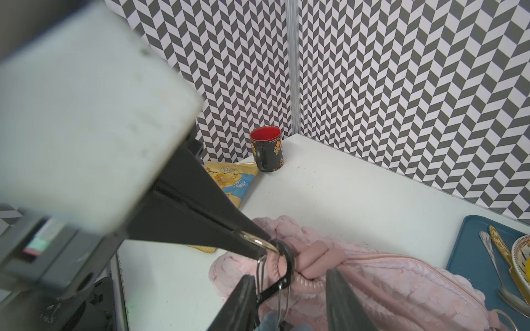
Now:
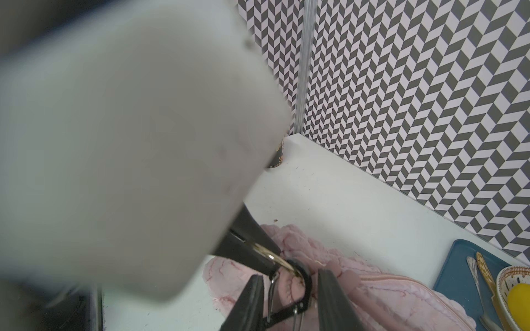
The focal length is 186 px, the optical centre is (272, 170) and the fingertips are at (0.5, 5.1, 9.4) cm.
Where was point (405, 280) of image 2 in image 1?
[401, 257]
